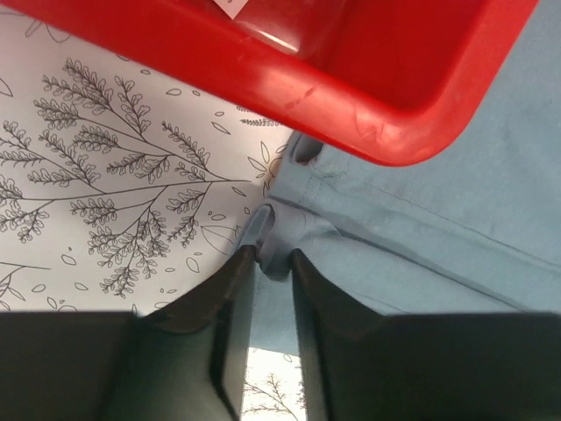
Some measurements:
**How far does pixel (177, 59) lie from the point of view of this shot?**
6.7 centimeters

**In the actual world, pixel (372, 100) is how far from the red tray at (289, 84)?**
2.1 centimeters

**closer one? pixel (372, 100) / pixel (273, 163)**
pixel (372, 100)

**Is it the case that the red tray at (289, 84) is closer to the camera than pixel (386, 74)?**
yes

**How far back from the lens is pixel (297, 102)?**
7.5 centimeters

**Estimate the camera's range to pixel (450, 28).**
8.2 centimeters

**What's the camera depth reading for pixel (418, 54)?**
9.0 centimeters

